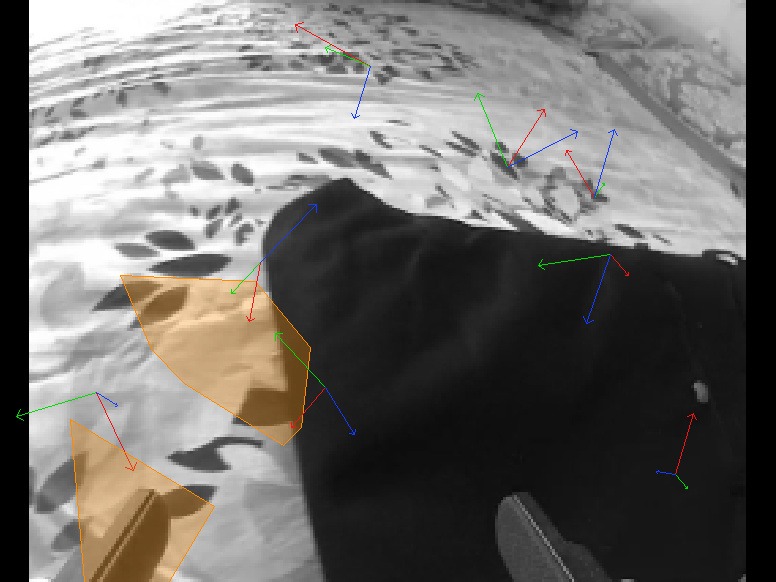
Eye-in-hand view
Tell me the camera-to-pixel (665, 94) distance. about 782 mm
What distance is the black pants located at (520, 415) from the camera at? about 173 mm
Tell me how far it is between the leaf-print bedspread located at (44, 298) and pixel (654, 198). about 590 mm
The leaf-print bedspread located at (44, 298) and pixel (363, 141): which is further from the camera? pixel (363, 141)
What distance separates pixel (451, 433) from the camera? about 165 mm
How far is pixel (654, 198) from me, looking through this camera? about 466 mm
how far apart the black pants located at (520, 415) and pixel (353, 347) about 73 mm
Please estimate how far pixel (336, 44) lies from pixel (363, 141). about 327 mm
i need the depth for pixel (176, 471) about 164 mm
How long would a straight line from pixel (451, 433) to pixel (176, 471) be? about 116 mm
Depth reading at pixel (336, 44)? about 606 mm
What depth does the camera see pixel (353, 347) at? about 179 mm
